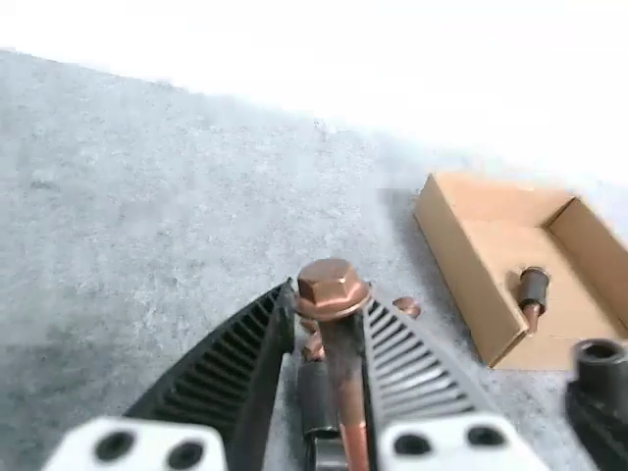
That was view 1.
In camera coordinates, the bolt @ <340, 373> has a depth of 12.0 cm.
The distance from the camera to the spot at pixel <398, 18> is 39.3 cm.
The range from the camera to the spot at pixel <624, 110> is 49.4 cm.
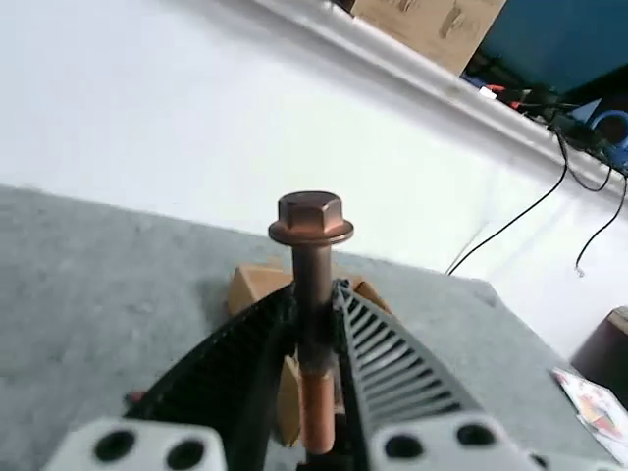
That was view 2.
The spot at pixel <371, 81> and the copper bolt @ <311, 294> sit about 44.7 cm from each other.
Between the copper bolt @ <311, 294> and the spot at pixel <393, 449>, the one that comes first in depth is the spot at pixel <393, 449>.
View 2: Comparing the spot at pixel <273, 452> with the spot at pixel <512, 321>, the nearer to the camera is the spot at pixel <273, 452>.
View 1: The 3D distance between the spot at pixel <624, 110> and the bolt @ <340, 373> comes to 53.6 cm.
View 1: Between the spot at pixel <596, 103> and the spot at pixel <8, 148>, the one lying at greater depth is the spot at pixel <596, 103>.
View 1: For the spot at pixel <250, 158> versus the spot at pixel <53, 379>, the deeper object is the spot at pixel <250, 158>.
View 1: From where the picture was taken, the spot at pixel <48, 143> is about 29.7 cm away.
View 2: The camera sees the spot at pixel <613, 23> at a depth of 67.8 cm.
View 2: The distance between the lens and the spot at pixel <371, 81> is 50.9 cm.
